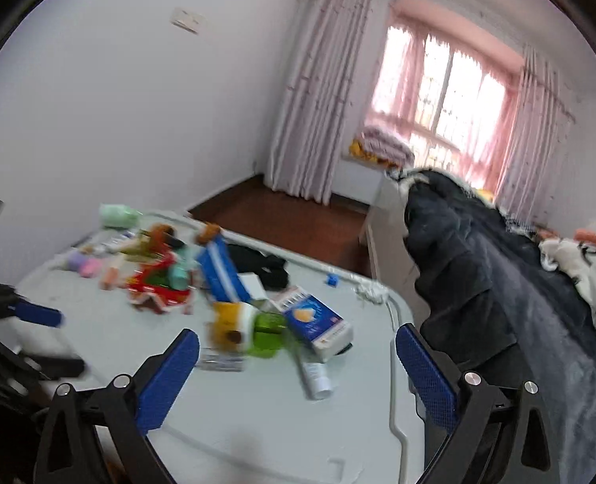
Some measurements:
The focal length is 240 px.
Q1. Say the depth of pixel (96, 174). Give it in m.
A1. About 0.53 m

Q2. whats closer to the camera pixel (237, 317) or pixel (336, 129)
A2. Pixel (237, 317)

Q3. Find the depth of pixel (389, 156). Give it in m.
A3. About 1.88 m

Q4. Checking: how far is pixel (191, 397) from pixel (336, 129) (m)?
A4. About 1.91 m

Q5. Where along the depth axis is pixel (284, 185), counting from the camera (m)?
A5. About 2.02 m

Q6. Report the depth value at pixel (191, 397). Give it in m.
A6. About 0.20 m

